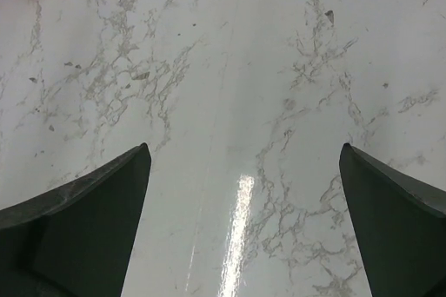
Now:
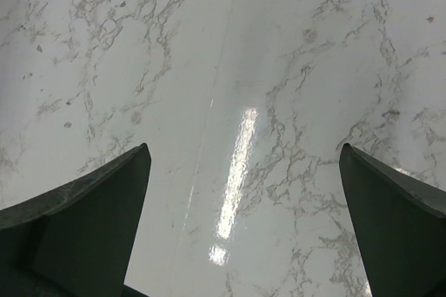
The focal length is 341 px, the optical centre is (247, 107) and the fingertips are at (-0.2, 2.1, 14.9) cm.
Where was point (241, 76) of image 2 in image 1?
[233, 142]
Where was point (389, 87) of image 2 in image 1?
[359, 143]
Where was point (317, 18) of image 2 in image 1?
[294, 89]
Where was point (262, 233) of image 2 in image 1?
[260, 286]
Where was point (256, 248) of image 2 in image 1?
out of view
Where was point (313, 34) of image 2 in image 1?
[292, 102]
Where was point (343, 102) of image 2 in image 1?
[322, 159]
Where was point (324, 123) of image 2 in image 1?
[308, 178]
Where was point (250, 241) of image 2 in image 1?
[250, 296]
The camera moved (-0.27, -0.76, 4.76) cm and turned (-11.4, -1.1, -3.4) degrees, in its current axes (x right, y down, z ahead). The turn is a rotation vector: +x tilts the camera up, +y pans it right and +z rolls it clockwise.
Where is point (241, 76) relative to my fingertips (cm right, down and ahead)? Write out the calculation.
Same point in image 1: (233, 142)
Lens distortion: small
Without the rotation = (233, 142) rotated by (11.4, 1.1, 3.4) degrees = (240, 73)
Shift in y = 73 - 76 = -3 px, too small to triangulate
Estimated depth ≈ 32.0 cm
Right of the camera = (x - centre x) * depth / focal length = (241 - 247) * 32.0 / 341 = -0.6 cm
Down from the camera = (y - centre y) * depth / focal length = (76 - 107) * 32.0 / 341 = -2.9 cm
From the fingertips = (right, down, depth) - fingertips = (-0.6, -2.9, 32.0) - (-0.2, 2.1, 14.9) = (-0.4, -5.0, 17.1) cm
Would the fingertips close on that exact spot? no
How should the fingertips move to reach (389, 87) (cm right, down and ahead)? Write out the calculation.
Same point in image 1: (359, 143)
Lens distortion: small
Without the rotation = (359, 143) rotated by (11.4, 1.1, 3.4) degrees = (366, 82)
Shift in x = 366 - 389 = -23 px
Pixels from centre = 366 - 247 = 119 px
Depth = (focal length * move right - pixels from centre * move ahead) / shift = (341 * (-0.27) - 119 * 4.76) / (-23) = (-92.07 - 566.44) / (-23) = -658.51 / (-23) = 28.6 cm
Right of the camera = (x - centre x) * depth / focal length = (389 - 247) * 28.6 / 341 = 11.9 cm
Down from the camera = (y - centre y) * depth / focal length = (87 - 107) * 28.6 / 341 = -1.7 cm
From the fingertips = (right, down, depth) - fingertips = (11.9, -1.7, 28.6) - (-0.2, 2.1, 14.9) = (12.1, -3.8, 13.7) cm
Would the fingertips close on that exact spot? no
